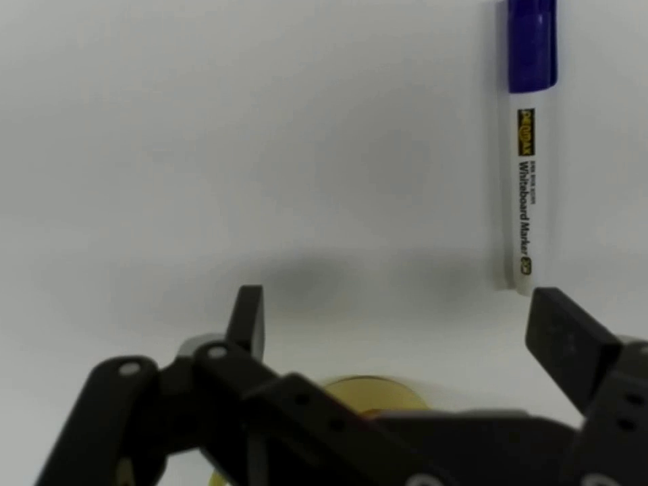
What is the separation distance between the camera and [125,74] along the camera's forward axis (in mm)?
212

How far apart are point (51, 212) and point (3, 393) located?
0.397ft

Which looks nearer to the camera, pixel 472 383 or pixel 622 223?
pixel 622 223

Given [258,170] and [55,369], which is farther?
[55,369]

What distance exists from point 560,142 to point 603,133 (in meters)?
0.018

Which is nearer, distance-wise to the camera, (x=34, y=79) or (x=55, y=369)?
(x=34, y=79)

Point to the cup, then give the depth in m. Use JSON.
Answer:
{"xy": [375, 395], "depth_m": 0.256}

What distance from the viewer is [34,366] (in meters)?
0.270

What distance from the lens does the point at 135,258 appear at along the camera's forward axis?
0.804 feet

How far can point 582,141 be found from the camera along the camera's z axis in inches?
8.74

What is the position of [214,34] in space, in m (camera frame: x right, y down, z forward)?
(-0.046, -0.088, 0.206)

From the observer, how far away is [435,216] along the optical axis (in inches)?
9.26

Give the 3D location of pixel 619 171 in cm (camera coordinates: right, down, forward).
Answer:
(13.2, -3.2, 22.7)

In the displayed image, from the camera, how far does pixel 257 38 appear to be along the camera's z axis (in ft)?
0.679

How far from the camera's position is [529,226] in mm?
232

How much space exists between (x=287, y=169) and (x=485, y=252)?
0.103 meters

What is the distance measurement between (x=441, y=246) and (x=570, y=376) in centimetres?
10.9

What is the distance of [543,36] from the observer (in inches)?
7.92
